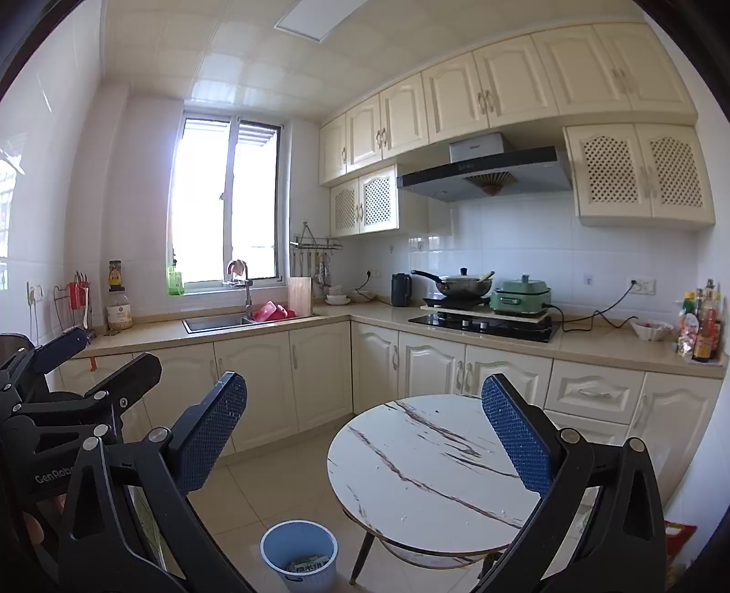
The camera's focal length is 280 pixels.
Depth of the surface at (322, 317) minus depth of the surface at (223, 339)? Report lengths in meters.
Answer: Depth-wise, the surface at (322, 317) exceeds the surface at (223, 339) by 0.41 m.
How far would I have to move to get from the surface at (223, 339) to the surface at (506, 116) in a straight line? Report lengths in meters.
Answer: Measured in 3D, the distance from the surface at (223, 339) to the surface at (506, 116) is 1.65 m.
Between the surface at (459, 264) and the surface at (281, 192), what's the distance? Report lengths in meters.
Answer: Going straight from the surface at (459, 264) to the surface at (281, 192) covers 1.40 m.
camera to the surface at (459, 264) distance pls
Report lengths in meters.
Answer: The depth of the surface at (459, 264) is 1.71 m.
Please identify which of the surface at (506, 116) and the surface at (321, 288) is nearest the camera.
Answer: Out of the surface at (506, 116) and the surface at (321, 288), closest to the camera is the surface at (506, 116).
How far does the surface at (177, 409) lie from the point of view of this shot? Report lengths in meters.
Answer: In this image, the depth of the surface at (177, 409) is roughly 1.04 m.
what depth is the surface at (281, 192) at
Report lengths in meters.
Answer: Along the camera's viewing axis, the surface at (281, 192) is 2.01 m out.
